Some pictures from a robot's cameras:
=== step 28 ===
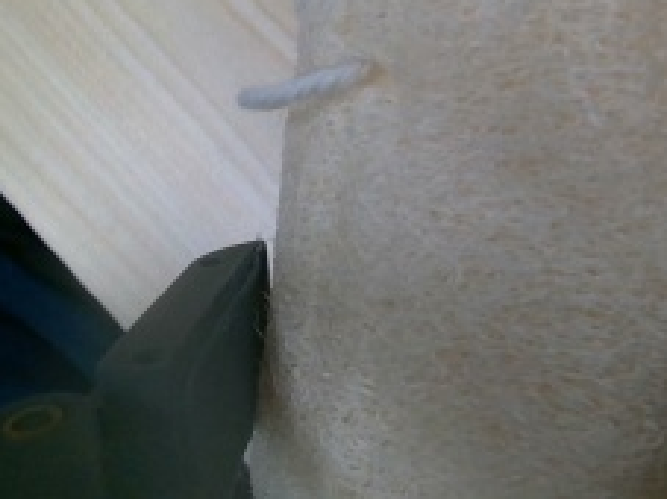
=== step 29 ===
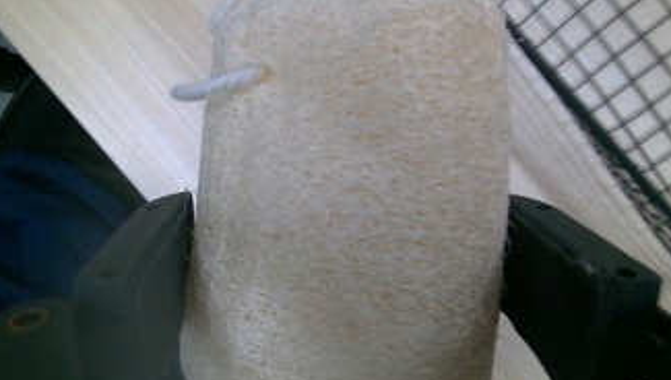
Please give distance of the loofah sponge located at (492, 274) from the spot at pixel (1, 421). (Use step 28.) approximately 5.0 centimeters
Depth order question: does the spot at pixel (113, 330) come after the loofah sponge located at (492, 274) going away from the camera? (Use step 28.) yes
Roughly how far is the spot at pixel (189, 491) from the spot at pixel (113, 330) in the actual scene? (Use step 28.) approximately 20.4 centimeters
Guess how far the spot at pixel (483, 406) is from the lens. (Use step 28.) approximately 6.0 centimeters
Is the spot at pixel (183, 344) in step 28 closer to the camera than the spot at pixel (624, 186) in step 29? yes
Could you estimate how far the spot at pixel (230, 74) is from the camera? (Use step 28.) approximately 14.5 centimeters
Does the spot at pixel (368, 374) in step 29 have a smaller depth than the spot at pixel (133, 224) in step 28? yes
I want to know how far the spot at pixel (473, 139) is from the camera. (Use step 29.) approximately 6.2 centimeters
